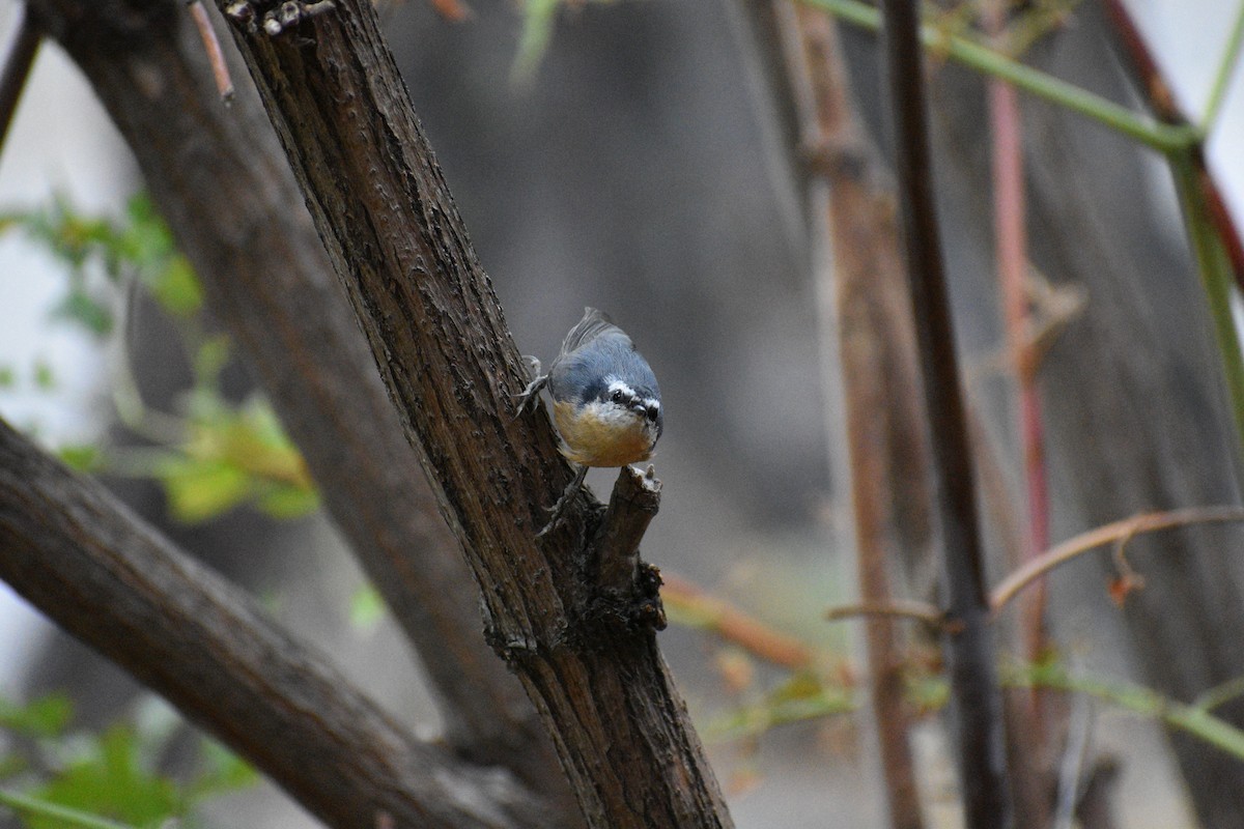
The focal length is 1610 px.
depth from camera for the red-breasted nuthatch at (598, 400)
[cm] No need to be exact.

Approx. 55 cm.

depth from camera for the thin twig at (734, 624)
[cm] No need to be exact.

Approx. 88 cm.

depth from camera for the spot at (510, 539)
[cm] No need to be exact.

Approx. 54 cm.

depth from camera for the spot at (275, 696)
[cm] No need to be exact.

Approx. 68 cm.

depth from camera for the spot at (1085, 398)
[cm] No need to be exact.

Approx. 92 cm.

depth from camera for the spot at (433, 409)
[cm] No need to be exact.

Approx. 53 cm.

